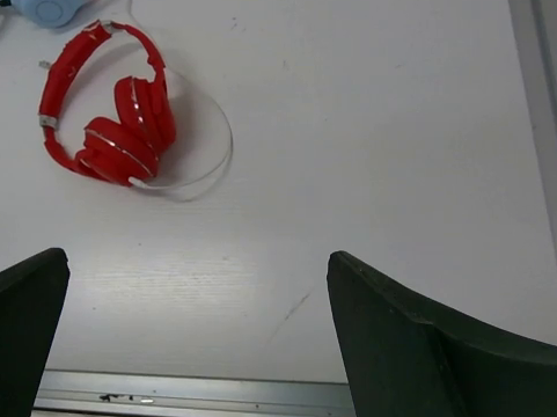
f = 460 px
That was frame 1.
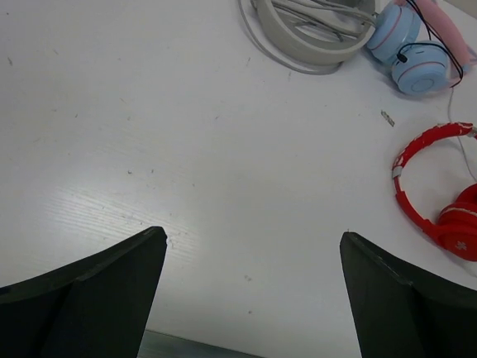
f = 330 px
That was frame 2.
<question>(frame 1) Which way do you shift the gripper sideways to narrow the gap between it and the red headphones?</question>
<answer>left</answer>
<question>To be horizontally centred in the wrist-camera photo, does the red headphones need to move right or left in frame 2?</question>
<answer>left</answer>
